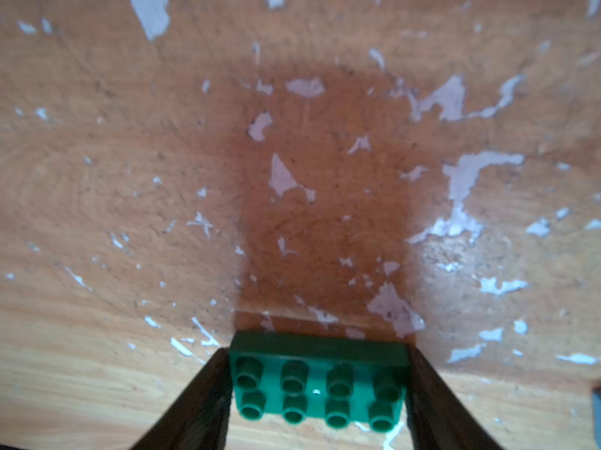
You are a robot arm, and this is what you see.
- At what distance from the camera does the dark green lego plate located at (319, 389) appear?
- Close to 0.093 m.
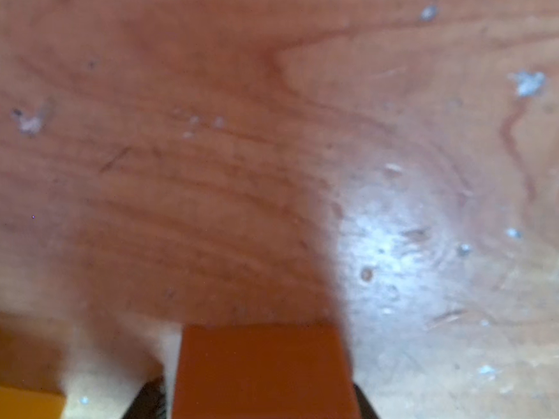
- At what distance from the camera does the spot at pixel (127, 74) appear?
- Close to 0.063 m.
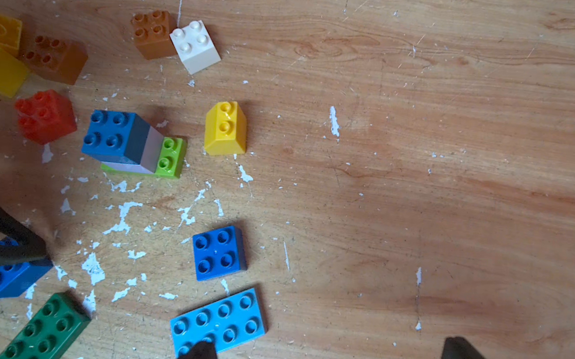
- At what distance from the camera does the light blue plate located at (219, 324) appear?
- Close to 0.223 m.
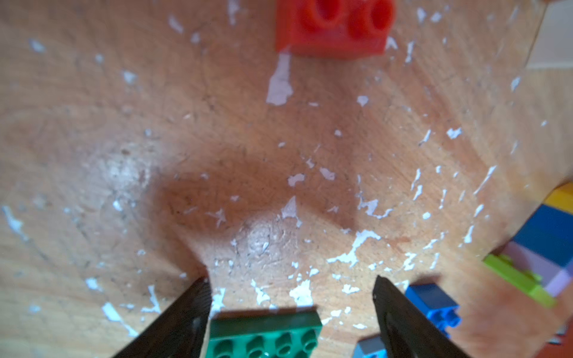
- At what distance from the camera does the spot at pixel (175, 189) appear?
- Close to 0.077 m.
